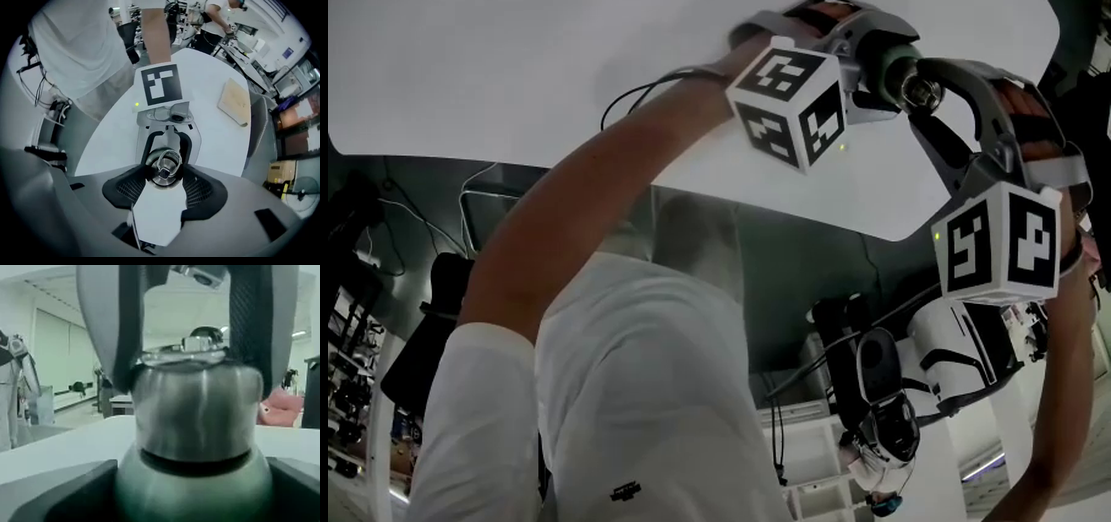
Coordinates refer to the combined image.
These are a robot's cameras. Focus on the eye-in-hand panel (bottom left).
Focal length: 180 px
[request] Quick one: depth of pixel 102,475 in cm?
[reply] 9.0 centimeters
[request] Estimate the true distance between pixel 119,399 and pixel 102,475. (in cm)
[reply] 259.0 centimeters
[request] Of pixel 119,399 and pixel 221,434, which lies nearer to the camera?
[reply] pixel 221,434
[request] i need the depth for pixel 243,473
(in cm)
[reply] 7.5 centimeters
